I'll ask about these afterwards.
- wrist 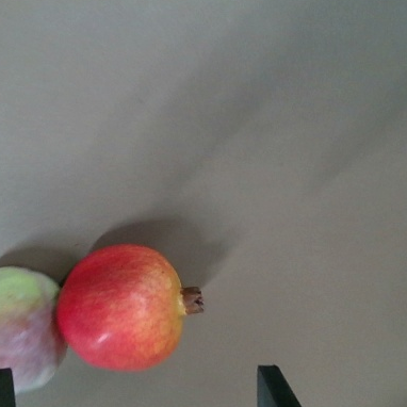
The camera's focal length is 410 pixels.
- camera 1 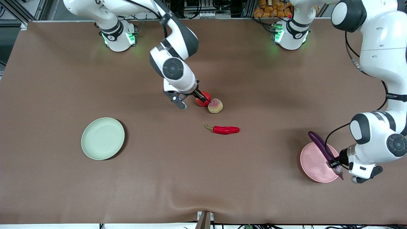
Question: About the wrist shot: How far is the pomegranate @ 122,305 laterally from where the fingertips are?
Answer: Left: 0.010 m

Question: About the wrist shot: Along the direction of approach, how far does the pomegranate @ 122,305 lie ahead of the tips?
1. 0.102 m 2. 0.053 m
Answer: 2

